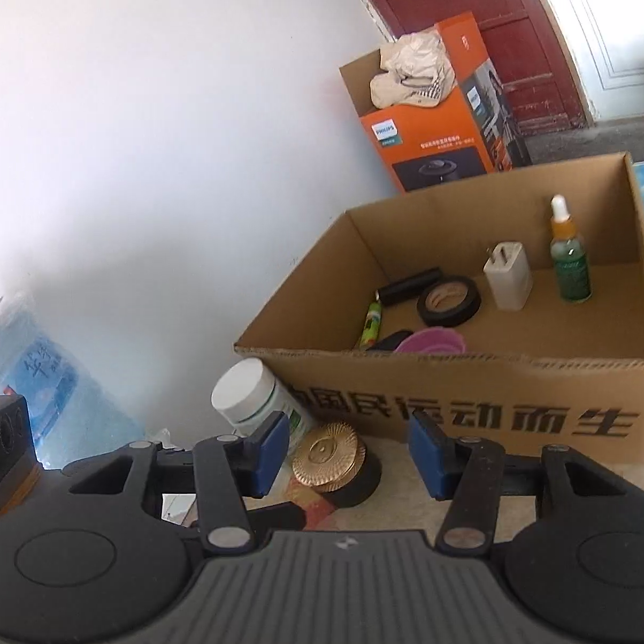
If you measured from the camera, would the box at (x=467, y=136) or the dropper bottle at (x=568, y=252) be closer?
the dropper bottle
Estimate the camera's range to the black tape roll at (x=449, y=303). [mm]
391 mm
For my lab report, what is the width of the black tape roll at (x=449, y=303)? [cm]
6.3 cm
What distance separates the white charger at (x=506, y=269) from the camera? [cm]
32.3 cm
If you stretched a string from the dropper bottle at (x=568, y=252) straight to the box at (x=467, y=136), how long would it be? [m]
1.054 m
